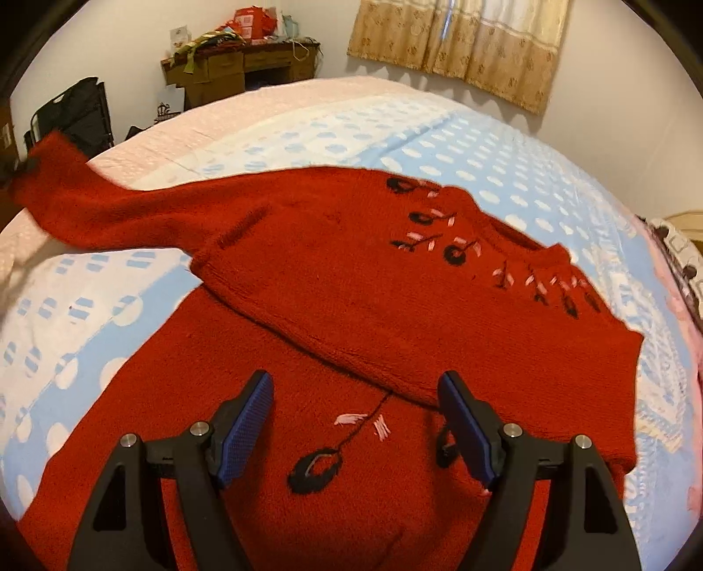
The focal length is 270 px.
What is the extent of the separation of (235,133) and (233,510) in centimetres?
47.8

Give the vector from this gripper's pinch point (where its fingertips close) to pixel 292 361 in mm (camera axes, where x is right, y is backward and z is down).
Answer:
(-34, -9, -5)

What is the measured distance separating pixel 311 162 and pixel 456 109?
73.2 centimetres

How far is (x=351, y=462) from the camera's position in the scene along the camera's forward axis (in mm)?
109

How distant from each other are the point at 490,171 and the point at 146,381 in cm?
50.3

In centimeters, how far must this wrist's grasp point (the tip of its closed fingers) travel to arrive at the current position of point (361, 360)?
1.1

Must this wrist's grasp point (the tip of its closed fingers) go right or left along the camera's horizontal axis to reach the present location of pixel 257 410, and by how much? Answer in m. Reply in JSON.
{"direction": "left", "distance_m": 0.038}

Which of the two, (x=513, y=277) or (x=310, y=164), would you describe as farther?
(x=310, y=164)

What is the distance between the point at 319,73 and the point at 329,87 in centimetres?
166.0

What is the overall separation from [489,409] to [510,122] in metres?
2.07

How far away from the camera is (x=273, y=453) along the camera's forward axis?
0.11 meters

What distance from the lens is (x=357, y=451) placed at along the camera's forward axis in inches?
4.45

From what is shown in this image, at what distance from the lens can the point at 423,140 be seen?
1.327ft

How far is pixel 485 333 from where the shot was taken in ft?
0.54

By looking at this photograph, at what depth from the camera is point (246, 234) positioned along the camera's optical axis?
0.593ft

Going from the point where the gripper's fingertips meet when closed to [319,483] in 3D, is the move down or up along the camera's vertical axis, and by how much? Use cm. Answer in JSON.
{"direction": "down", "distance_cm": 4.5}

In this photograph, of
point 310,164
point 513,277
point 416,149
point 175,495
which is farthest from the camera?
point 416,149

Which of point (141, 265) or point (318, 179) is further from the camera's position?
point (318, 179)

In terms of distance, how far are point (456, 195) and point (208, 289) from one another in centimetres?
25.3

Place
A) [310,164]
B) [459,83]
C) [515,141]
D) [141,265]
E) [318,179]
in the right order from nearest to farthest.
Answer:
[141,265]
[318,179]
[310,164]
[515,141]
[459,83]

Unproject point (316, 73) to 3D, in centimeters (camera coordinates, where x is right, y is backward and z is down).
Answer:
(-32.9, -168.1, -197.7)

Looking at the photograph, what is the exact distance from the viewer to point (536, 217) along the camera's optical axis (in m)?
0.30

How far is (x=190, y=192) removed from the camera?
0.713ft

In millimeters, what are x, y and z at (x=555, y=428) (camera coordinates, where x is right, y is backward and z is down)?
(124, -119, 78)

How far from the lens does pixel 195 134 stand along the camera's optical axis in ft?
1.13

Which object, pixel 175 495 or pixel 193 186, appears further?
pixel 193 186

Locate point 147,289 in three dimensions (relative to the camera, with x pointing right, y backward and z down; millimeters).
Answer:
(-156, -159, -10)
